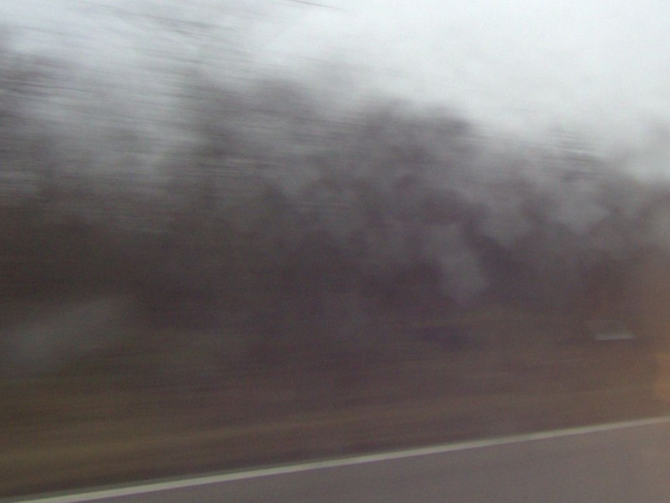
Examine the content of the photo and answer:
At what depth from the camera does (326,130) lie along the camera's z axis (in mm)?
10758

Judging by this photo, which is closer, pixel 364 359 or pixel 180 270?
pixel 364 359

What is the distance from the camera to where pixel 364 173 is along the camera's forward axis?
35.5 ft

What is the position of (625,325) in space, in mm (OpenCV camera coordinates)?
(4706, 1161, 11097)

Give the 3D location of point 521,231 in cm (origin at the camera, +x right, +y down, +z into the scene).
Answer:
(305, -32, 1150)

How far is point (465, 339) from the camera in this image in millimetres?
9864

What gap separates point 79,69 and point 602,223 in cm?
864

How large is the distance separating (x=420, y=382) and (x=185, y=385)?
8.90 ft

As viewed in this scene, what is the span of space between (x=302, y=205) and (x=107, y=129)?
8.65 ft

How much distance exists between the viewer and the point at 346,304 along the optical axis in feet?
33.1

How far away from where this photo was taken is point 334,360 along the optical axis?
9.00 meters

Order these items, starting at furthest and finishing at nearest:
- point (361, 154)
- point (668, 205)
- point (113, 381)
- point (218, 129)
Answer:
point (668, 205) → point (361, 154) → point (218, 129) → point (113, 381)

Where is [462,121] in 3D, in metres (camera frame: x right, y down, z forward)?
(2.05, -2.00, 11.34)

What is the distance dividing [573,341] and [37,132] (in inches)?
298

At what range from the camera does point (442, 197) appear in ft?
34.4

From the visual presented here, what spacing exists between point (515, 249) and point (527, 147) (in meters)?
2.88

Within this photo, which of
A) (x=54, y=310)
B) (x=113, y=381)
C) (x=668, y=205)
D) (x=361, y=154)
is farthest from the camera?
(x=668, y=205)

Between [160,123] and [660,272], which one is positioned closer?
[160,123]

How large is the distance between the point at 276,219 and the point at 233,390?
2795mm

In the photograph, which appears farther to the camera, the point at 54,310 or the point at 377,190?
the point at 377,190

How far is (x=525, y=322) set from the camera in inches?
416

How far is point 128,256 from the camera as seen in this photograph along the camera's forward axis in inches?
370

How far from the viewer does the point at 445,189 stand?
11.3 meters
